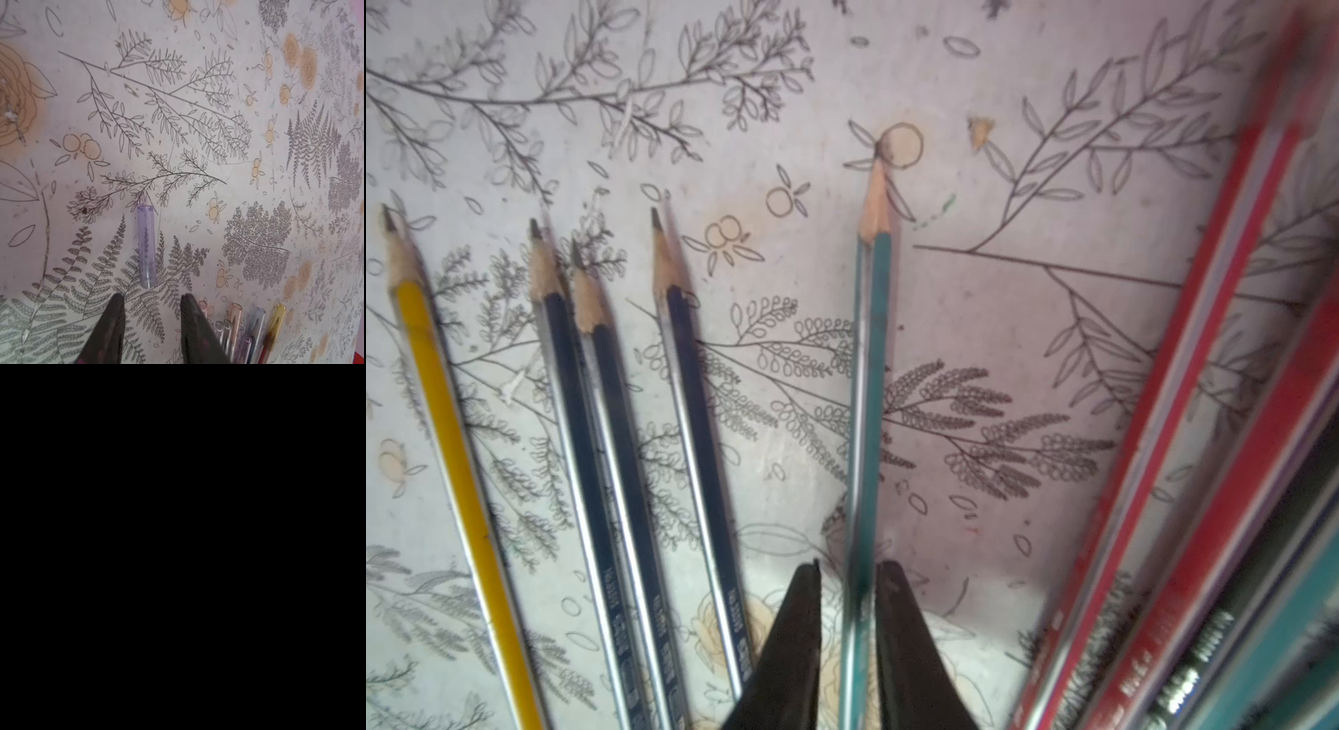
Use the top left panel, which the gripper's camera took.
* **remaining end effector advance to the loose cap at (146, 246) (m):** 0.037
